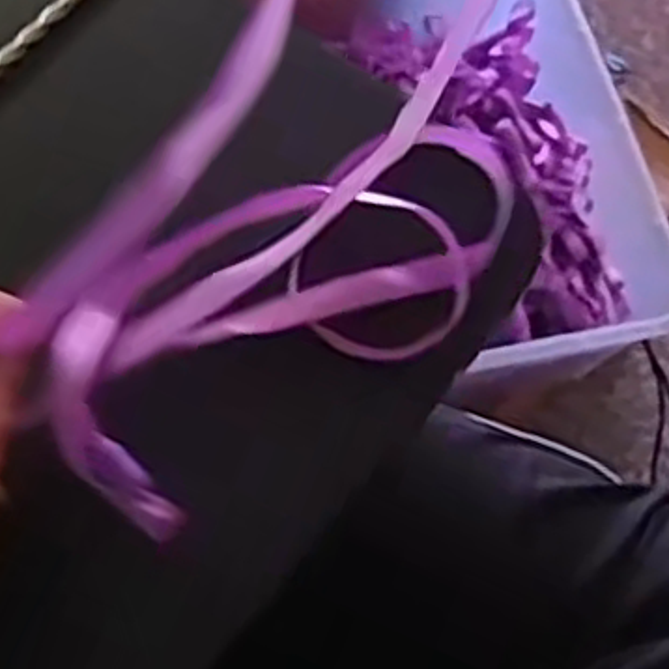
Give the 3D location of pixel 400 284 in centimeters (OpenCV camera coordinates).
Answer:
(1.8, -1.4, 32.0)

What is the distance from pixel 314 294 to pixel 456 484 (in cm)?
17.6

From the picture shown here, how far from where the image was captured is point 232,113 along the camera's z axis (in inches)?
10.84

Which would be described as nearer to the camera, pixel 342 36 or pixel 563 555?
pixel 563 555

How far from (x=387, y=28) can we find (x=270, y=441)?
0.455 metres

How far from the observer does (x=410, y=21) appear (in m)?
0.827

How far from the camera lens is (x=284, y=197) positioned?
0.316 m

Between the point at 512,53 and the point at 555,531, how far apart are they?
0.483 m

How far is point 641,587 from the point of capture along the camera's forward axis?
46.3 centimetres

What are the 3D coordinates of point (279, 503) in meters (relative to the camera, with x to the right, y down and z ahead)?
(-0.022, 0.067, 0.453)

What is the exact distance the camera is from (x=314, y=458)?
454 millimetres

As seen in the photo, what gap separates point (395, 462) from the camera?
0.461 meters

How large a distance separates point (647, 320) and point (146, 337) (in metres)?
0.478

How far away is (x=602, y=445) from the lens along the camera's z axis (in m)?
1.101

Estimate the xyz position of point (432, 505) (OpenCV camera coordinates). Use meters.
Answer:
(0.038, 0.067, 0.457)

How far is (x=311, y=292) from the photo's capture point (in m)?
0.315

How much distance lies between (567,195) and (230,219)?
523 mm

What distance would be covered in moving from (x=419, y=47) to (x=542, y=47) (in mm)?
94

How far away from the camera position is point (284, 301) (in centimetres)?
31.2
